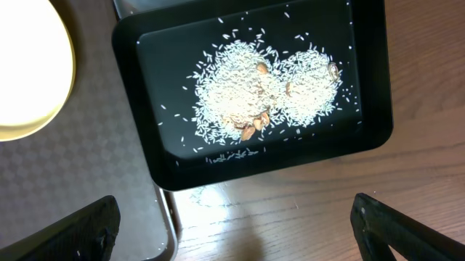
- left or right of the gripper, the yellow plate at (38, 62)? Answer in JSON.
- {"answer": "left"}
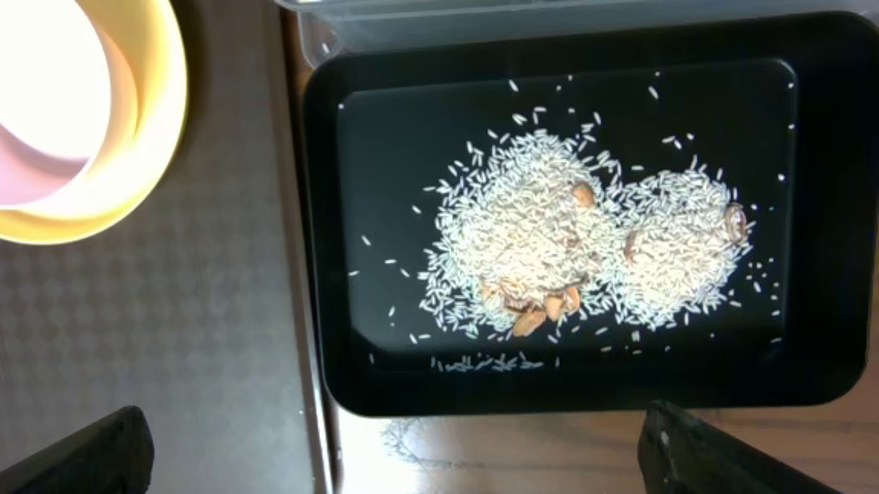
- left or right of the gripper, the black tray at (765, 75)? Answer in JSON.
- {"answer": "right"}
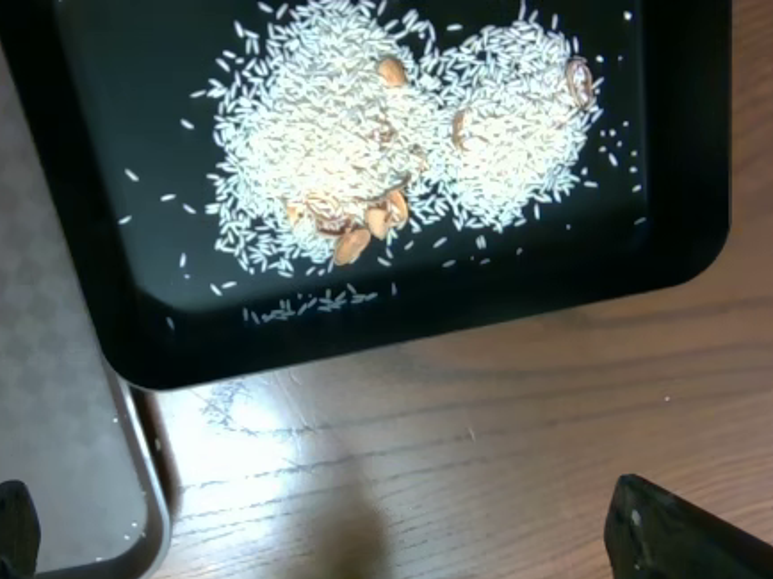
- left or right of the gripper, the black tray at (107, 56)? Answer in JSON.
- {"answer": "left"}
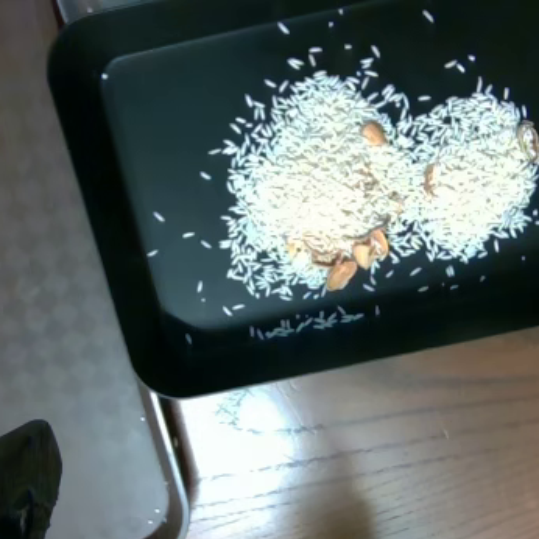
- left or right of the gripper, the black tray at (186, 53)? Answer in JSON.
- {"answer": "left"}
